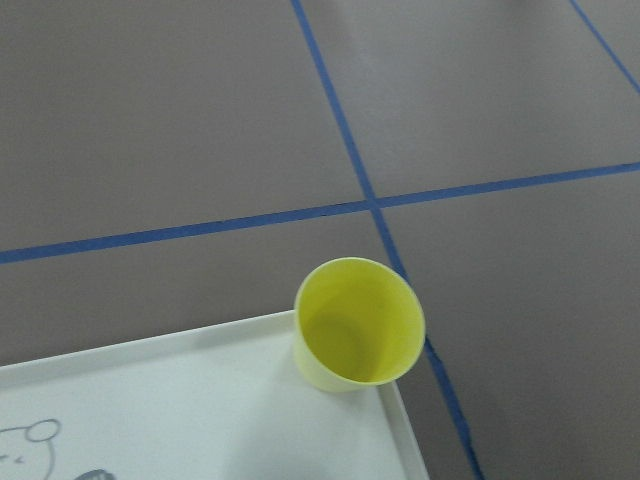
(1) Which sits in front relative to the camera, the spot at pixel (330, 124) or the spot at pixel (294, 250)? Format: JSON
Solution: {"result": "spot at pixel (294, 250)"}
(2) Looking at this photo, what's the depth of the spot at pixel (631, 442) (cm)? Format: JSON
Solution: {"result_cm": 33.3}
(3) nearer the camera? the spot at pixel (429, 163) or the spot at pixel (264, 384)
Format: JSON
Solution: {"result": "spot at pixel (264, 384)"}
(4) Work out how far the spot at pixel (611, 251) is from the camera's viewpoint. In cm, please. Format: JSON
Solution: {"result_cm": 41.1}
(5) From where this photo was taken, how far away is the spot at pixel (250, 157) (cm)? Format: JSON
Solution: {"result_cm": 40.6}
